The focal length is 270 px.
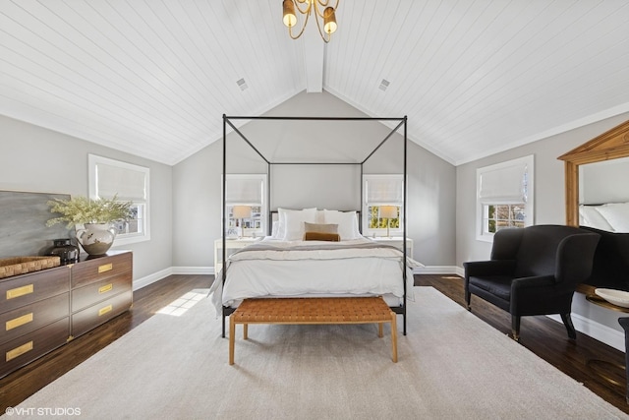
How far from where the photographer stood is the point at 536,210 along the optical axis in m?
3.39

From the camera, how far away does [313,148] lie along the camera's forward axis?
17.0 feet

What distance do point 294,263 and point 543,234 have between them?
2.84 m

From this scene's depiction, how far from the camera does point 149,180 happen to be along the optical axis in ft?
15.1

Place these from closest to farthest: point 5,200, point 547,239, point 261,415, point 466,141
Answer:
point 261,415, point 5,200, point 547,239, point 466,141

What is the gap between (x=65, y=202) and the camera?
2924 mm

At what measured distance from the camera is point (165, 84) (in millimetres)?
3271

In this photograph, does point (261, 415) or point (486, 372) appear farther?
point (486, 372)

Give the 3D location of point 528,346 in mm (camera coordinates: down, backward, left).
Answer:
(1260, -2477, -1972)

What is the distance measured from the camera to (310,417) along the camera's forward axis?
1.63 meters

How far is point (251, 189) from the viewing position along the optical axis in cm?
518

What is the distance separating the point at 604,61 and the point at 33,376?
16.7ft

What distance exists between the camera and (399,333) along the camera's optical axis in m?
2.72

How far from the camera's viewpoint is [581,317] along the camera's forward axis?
275 cm

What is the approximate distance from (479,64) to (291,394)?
350 centimetres

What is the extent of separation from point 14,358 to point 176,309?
145 cm

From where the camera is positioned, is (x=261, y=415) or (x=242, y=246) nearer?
(x=261, y=415)

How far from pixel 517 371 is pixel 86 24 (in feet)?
14.4

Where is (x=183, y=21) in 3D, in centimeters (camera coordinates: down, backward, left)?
(-185, -263, 129)

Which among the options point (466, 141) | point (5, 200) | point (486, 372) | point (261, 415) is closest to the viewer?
point (261, 415)

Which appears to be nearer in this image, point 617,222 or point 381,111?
point 617,222

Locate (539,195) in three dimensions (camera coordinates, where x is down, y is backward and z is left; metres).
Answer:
(-0.18, -3.34, -2.79)

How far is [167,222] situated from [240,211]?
152 cm
